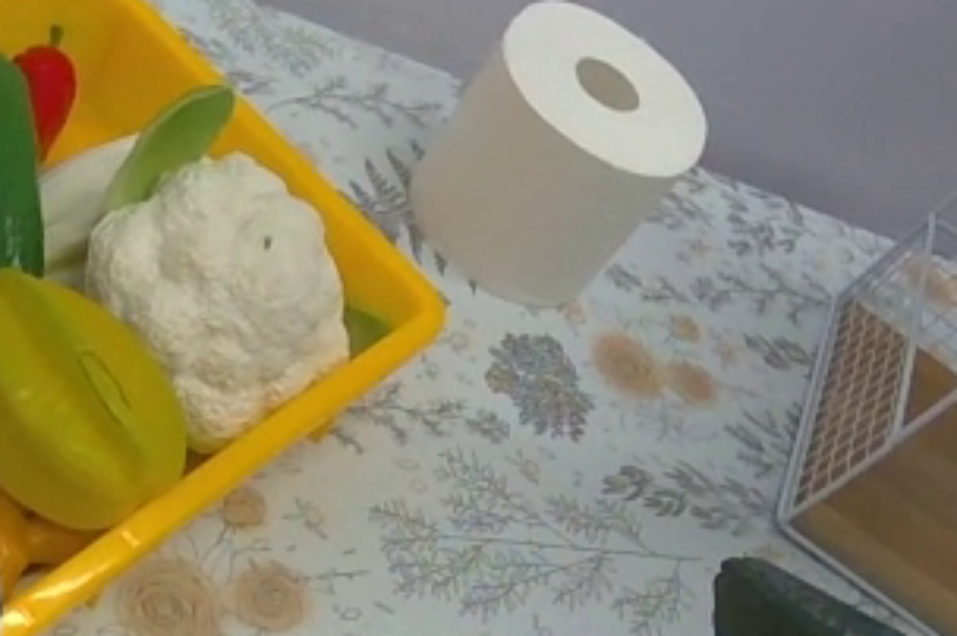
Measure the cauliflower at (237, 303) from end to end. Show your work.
Actual size ≈ 8.8 cm
Edge pixels: (161, 187), (296, 392)
Apparent size = √((296 - 161)² + (392 - 187)²) = 245 px
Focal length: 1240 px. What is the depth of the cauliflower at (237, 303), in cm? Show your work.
Distance = focal length · actual size / apparent size = 1240 · 8.8 / 245 = 44.5 cm
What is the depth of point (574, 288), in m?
0.623
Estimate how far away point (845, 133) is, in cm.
76.3
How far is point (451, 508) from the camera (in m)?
0.533
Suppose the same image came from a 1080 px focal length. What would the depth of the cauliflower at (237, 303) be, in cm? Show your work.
Distance = focal length · actual size / apparent size = 1080 · 8.8 / 245 = 38.8 cm
